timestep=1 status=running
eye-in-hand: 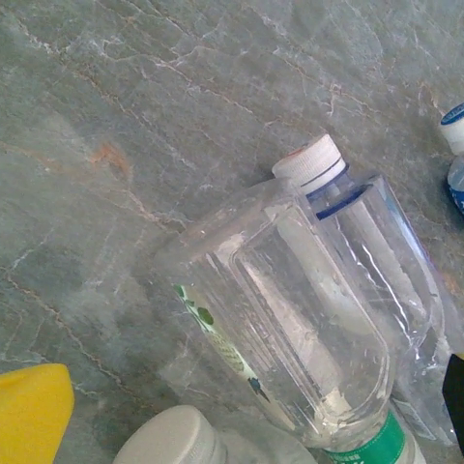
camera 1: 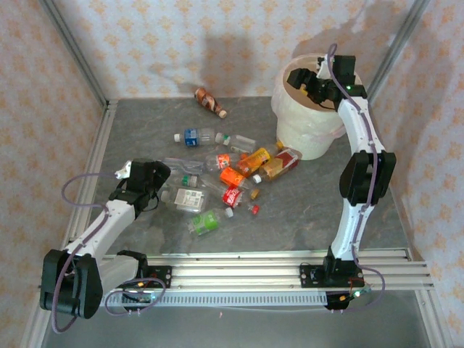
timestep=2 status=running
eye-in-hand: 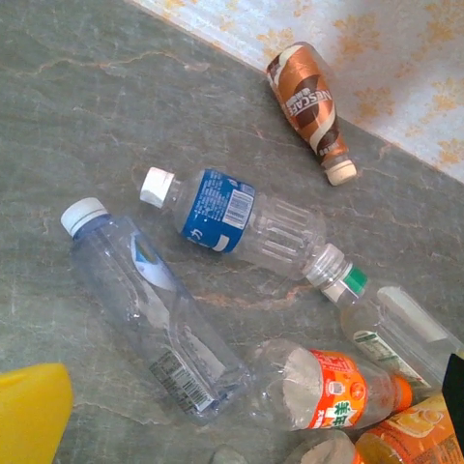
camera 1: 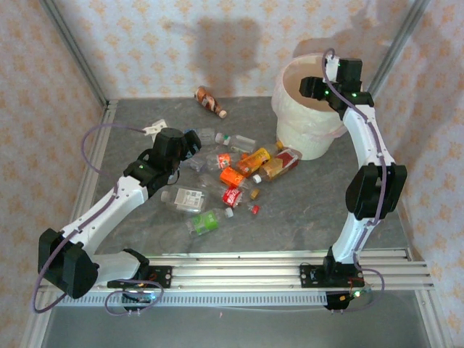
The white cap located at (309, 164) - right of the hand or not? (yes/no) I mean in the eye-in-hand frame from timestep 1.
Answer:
Yes
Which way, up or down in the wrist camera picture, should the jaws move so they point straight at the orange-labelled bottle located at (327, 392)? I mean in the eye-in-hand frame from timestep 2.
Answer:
Down
